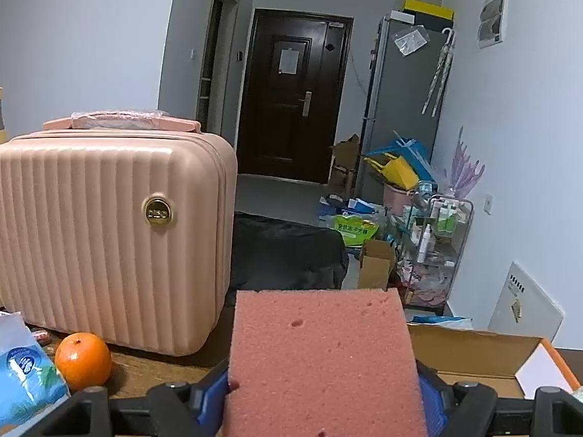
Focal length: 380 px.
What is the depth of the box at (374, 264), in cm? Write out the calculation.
Real span: about 19.2 cm
Edges: (360, 263), (394, 266)
Span in pixels = sqrt((394 - 360)^2 + (266 - 263)^2) = 34 px
Depth = focal length * real span / span in pixels = 380 * 19.2 / 34 = 214.6 cm
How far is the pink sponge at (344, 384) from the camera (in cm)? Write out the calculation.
Real span: about 6.4 cm
Edges: (229, 383), (418, 386)
Span in pixels = sqrt((418 - 229)^2 + (386 - 383)^2) = 189 px
Depth = focal length * real span / span in pixels = 380 * 6.4 / 189 = 12.9 cm
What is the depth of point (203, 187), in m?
0.32
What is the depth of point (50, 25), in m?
1.83
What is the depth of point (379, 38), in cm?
240.0
